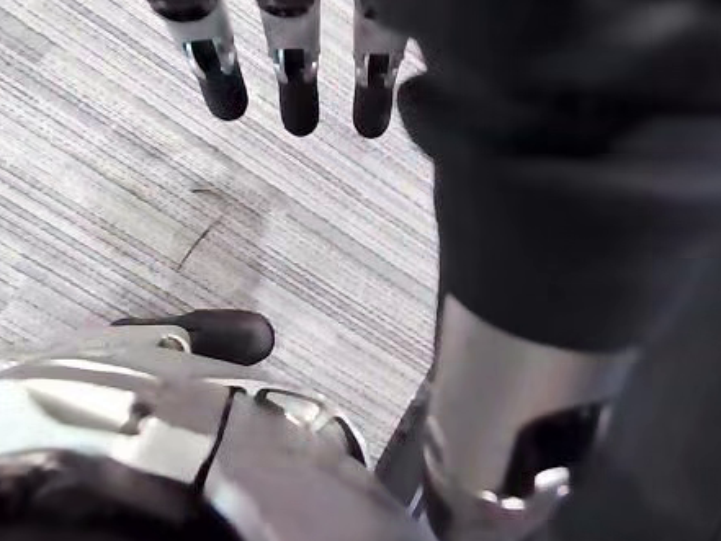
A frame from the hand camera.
> What's the z-distance of the point at column 141, row 33 from the camera (cm)?
about 55.0 centimetres
> camera distance: the point at column 69, row 429 less than the striped floor at column 10, row 169? Yes or no?
yes
> Give me the depth of the point at column 519, row 149. In cm, please.
about 5.6 centimetres
> which one closer to camera, the point at column 497, row 486 or the point at column 623, row 316?
the point at column 623, row 316
> Camera-to-point at column 506, row 422 range (cm)?
about 8.0 centimetres
> distance camera the point at column 175, row 221
In cm, please.
about 56.5 centimetres
> dist the point at column 497, row 486 to the striped floor at column 10, row 169 (cm)?
about 61.2 centimetres
